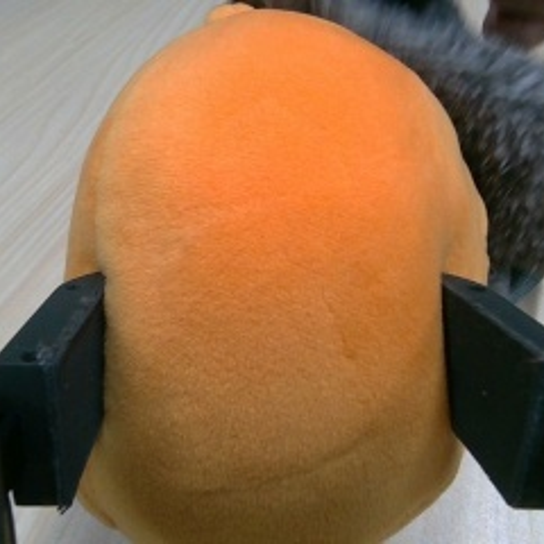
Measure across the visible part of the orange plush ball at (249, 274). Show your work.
Actual size ≈ 8.7 cm
Edge pixels: (66, 274), (486, 274)
Apparent size = 486 - 66 = 420 px
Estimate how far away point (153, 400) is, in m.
0.079
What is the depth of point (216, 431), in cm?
7.7
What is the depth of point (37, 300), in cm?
22.1
